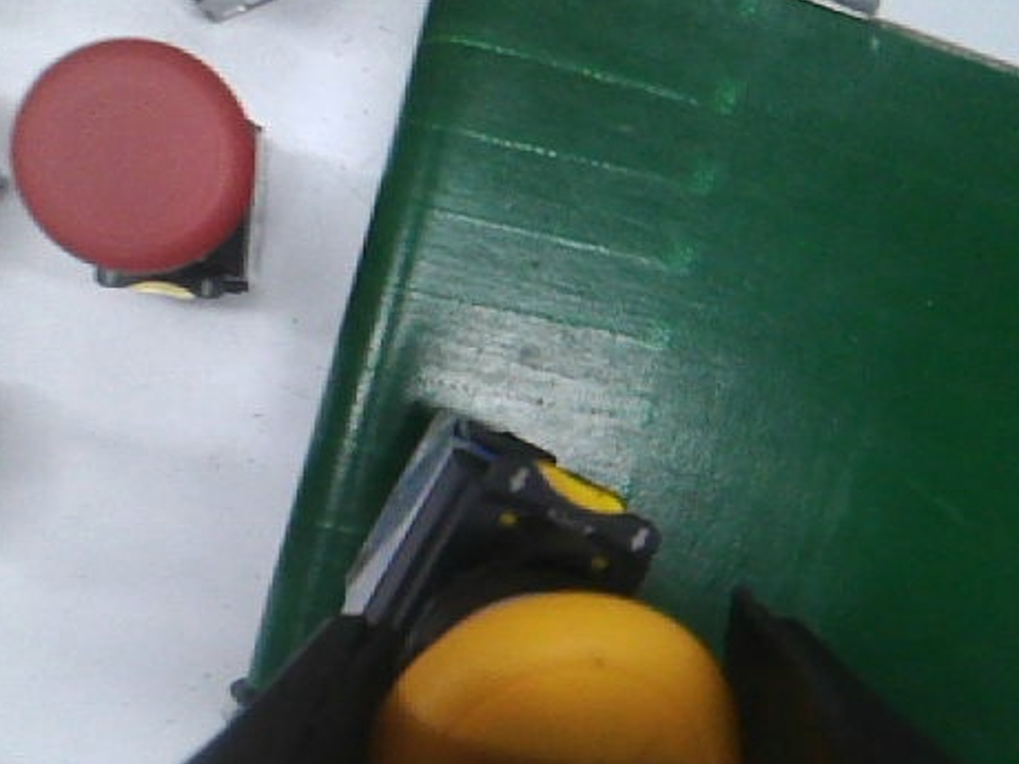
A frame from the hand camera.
How wide should I open the fingers to get around the red button? I need it in m. Answer: Approximately 0.038 metres.
What is the depth value of the red button? I need it in m. Answer: Close to 0.181 metres.
